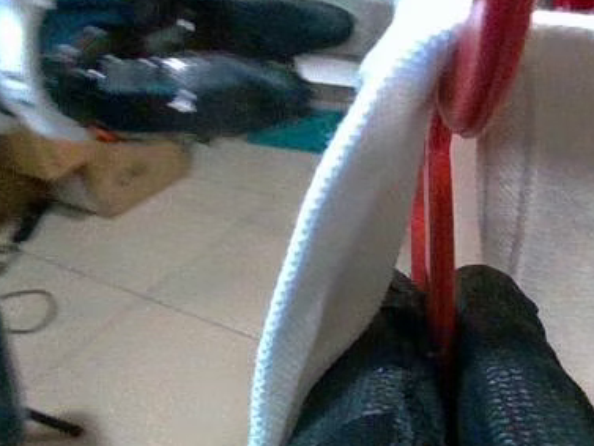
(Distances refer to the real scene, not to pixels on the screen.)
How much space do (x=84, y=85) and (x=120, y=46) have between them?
0.021 metres

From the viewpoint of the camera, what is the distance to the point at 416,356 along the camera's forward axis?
0.068 meters

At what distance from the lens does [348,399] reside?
0.204 ft

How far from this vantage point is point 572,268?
0.105 meters

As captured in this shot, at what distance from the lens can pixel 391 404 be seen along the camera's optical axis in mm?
60

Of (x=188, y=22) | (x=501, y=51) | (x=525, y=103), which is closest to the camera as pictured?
(x=501, y=51)

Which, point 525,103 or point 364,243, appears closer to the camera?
point 364,243

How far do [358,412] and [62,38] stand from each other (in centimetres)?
22.6

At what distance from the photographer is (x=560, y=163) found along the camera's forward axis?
9.6 centimetres

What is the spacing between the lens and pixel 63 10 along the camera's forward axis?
251 mm

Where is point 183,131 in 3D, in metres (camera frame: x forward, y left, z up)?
(0.227, 0.039, 0.032)

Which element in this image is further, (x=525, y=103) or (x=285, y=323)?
(x=525, y=103)

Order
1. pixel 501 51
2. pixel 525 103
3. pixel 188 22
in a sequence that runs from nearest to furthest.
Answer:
pixel 501 51
pixel 525 103
pixel 188 22

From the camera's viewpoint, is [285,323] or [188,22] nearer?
[285,323]

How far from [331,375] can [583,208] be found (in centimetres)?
5.8

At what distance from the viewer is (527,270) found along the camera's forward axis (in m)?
0.107

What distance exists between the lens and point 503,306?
0.073 meters

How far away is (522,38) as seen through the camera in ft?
0.182

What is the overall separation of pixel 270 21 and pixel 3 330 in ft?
2.716

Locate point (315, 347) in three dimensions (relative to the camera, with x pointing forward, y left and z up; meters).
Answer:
(0.066, -0.002, -0.013)

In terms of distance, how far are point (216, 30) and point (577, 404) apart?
0.795 ft

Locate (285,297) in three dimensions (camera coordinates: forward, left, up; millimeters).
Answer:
(64, 1, -7)

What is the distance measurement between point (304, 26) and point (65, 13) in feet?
0.298
